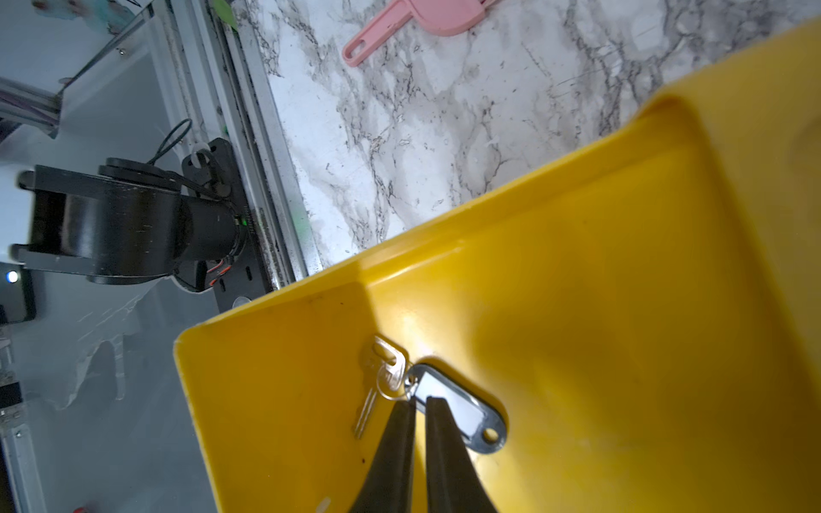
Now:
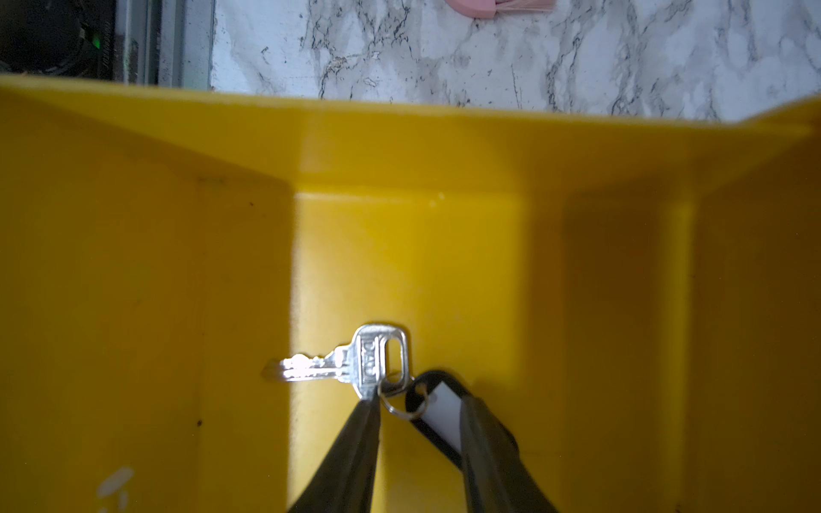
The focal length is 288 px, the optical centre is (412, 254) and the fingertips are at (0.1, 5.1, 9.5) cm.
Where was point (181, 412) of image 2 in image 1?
[347, 457]
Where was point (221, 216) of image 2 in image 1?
[327, 320]
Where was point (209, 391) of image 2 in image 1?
[360, 439]
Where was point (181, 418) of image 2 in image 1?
[348, 461]
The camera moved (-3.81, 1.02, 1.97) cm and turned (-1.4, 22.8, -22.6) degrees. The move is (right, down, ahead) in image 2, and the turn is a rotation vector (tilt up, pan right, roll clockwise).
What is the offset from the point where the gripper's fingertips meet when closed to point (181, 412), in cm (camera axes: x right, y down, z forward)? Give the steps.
In image 1: (347, 457)
Lens distortion: small, but non-square pixels can throw off triangulation
Depth ~ 9.3 cm
Right of the camera ~ -7.5 cm
Down from the camera ~ 4.8 cm
From the fingertips = (right, down, depth) - fingertips = (-7.5, 4.8, 9.3) - (0.1, 5.1, 9.5) = (-7.6, -0.3, -0.2) cm
Would the fingertips close on that exact spot? no
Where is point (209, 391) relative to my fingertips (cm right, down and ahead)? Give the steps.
In image 1: (360, 439)
Lens distortion: small, but non-square pixels can throw off triangulation
Depth ~ 10.2 cm
Right of the camera ~ -7.2 cm
Down from the camera ~ 4.5 cm
From the fingertips = (right, down, depth) - fingertips = (-7.2, 4.5, 10.2) - (0.1, 5.1, 9.5) = (-7.3, -0.6, 0.7) cm
Would the fingertips close on that exact spot? no
